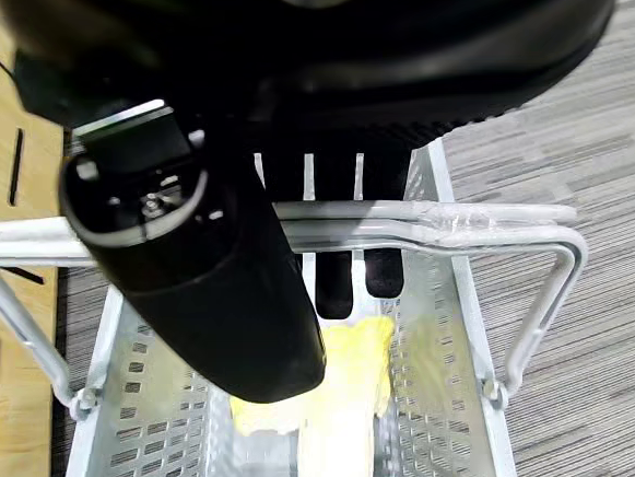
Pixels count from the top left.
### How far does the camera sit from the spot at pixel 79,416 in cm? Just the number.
19.4

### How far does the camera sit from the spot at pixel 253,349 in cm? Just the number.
7.4

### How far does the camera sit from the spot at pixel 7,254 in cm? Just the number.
12.4

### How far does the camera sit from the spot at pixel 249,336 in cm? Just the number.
7.2

